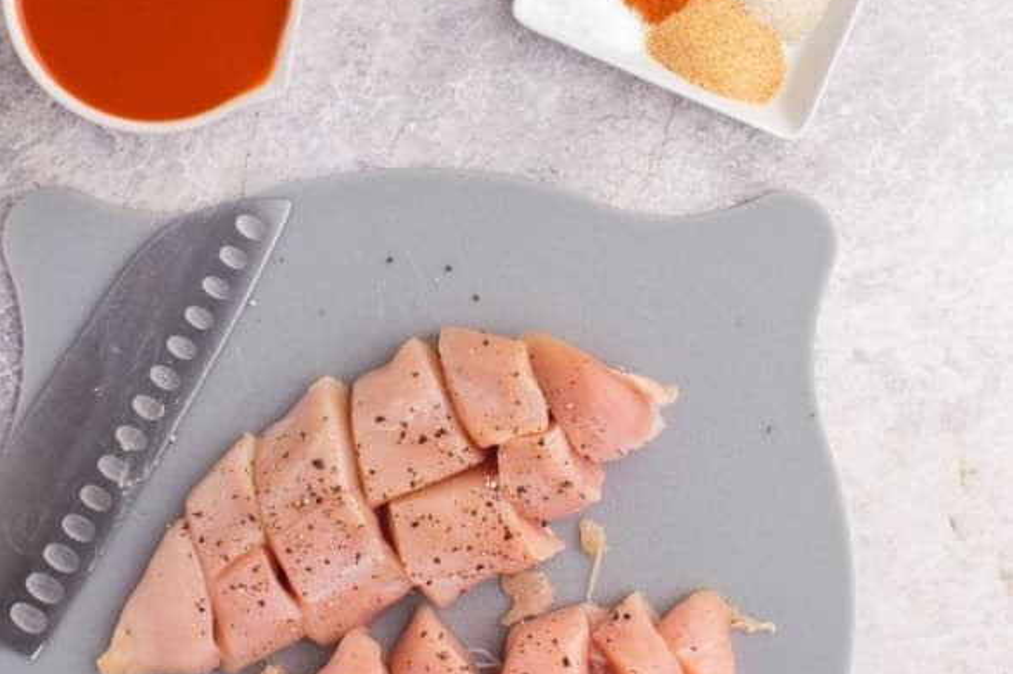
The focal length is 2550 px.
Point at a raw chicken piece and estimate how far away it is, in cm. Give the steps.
Pixel: (324, 517)
Edges: (298, 401), (348, 628)
Size in the image = √((348 − 298)² + (628 − 401)²) = 232 px
True size ≈ 7.4 cm
Depth = focal length × true size / size in the image = 2550 × 7.4 / 232 = 81.3 cm
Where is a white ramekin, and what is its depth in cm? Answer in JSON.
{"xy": [94, 111], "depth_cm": 77.8}
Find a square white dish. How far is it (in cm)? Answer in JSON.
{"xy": [623, 33], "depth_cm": 81.4}
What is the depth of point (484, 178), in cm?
82.7
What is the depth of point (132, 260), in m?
0.818
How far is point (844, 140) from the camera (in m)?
0.831
